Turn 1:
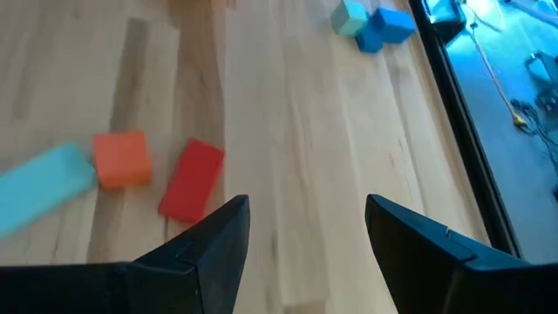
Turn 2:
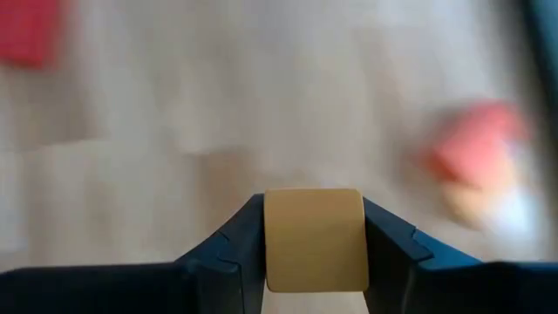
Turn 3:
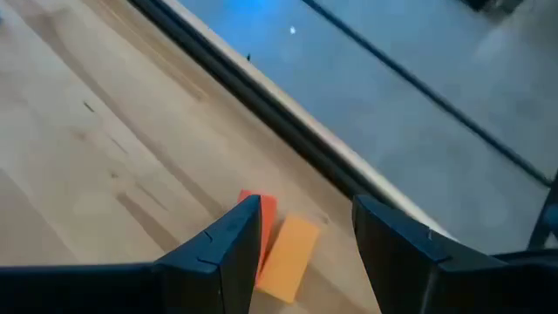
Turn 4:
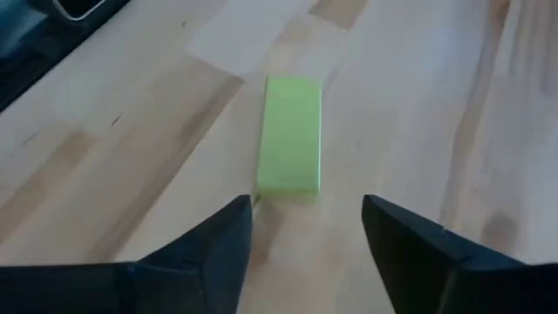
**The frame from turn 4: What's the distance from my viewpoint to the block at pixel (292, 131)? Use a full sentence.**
The camera's distance to the block at pixel (292, 131) comes out to 14.6 centimeters.

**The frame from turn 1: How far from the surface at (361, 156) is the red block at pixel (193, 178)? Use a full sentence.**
The vector from the red block at pixel (193, 178) to the surface at (361, 156) has a length of 18.0 centimeters.

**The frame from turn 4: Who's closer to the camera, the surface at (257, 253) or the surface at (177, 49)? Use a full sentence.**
In the depth comparison of the surface at (257, 253) and the surface at (177, 49), the closer one is the surface at (257, 253).

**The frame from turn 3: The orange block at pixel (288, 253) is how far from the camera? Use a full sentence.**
From where the picture was taken, the orange block at pixel (288, 253) is about 21.5 centimeters away.

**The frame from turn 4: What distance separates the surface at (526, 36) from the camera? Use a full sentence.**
The surface at (526, 36) sits 19.8 centimeters from the camera.

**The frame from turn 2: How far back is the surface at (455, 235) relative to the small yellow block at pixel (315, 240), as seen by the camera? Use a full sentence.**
Behind the small yellow block at pixel (315, 240), at a greater camera distance, sits the surface at (455, 235), by 12.7 centimeters.

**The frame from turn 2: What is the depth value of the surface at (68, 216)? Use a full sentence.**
Relative to the camera, the surface at (68, 216) sits at a depth of 15.1 centimeters.

